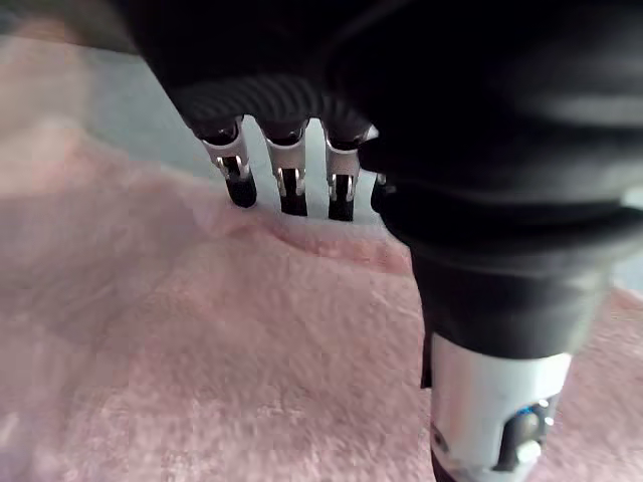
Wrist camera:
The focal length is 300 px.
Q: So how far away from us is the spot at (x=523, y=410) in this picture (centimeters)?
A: The estimated depth of the spot at (x=523, y=410) from the camera is 6.9 cm.
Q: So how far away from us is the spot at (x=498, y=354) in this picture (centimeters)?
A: The estimated depth of the spot at (x=498, y=354) from the camera is 6.3 cm.
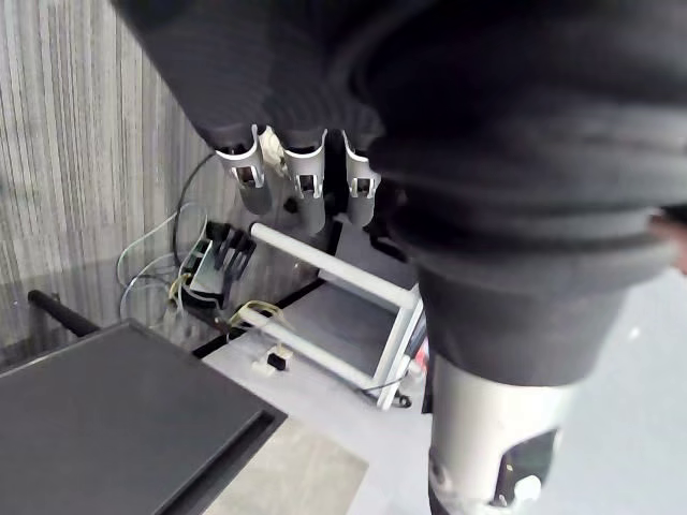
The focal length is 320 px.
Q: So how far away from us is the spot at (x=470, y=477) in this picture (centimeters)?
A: The estimated depth of the spot at (x=470, y=477) from the camera is 7.6 cm.
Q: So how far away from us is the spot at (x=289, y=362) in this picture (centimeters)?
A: The estimated depth of the spot at (x=289, y=362) from the camera is 126.3 cm.
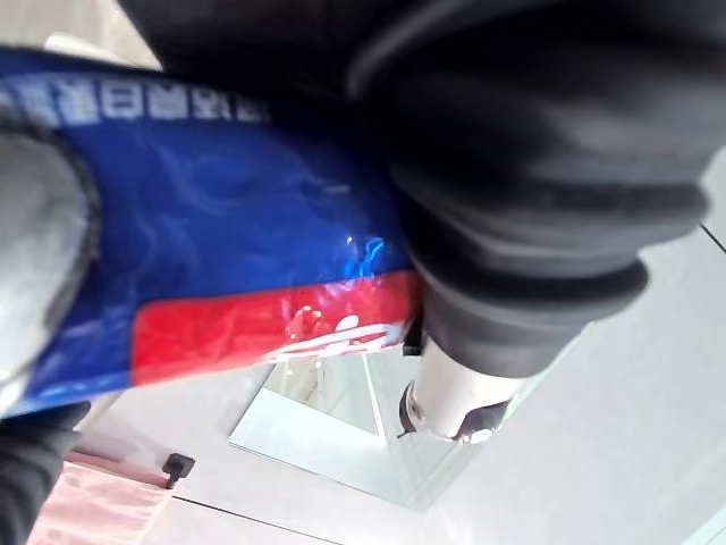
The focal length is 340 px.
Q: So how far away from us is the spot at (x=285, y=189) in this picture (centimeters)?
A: The estimated depth of the spot at (x=285, y=189) from the camera is 6.9 cm.
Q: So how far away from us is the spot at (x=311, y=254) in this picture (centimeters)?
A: The estimated depth of the spot at (x=311, y=254) from the camera is 7.2 cm.
